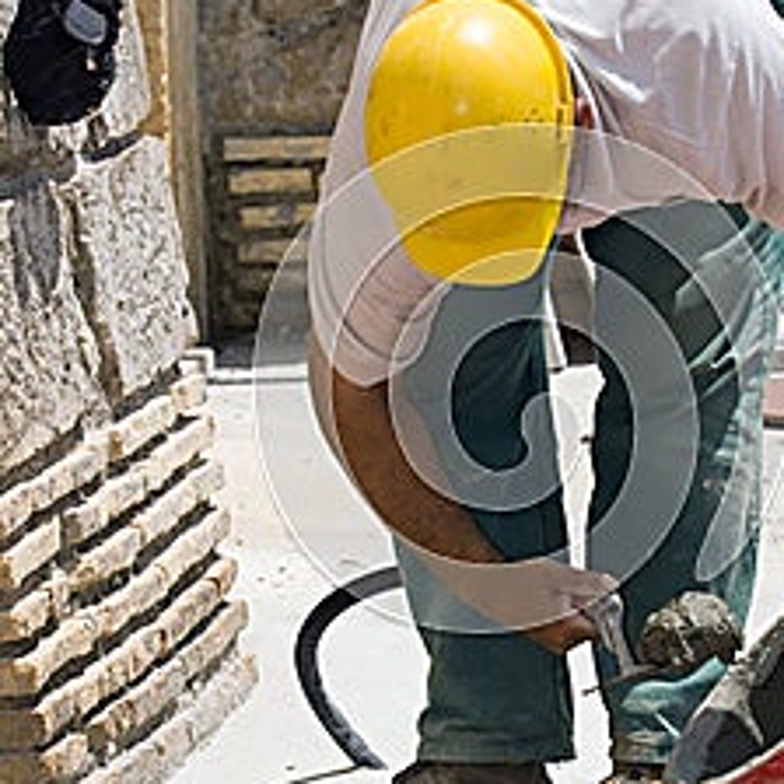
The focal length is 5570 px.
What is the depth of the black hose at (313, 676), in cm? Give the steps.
Endpoints: (370, 570), (353, 767)
True size ≈ 27.1 cm
Apparent size = sqrt((370 - 353)^2 + (767 - 570)^2) = 198 px
Distance from the camera = focal length * true size / apparent size = 5570 * 27.1 / 198 = 762.4 cm
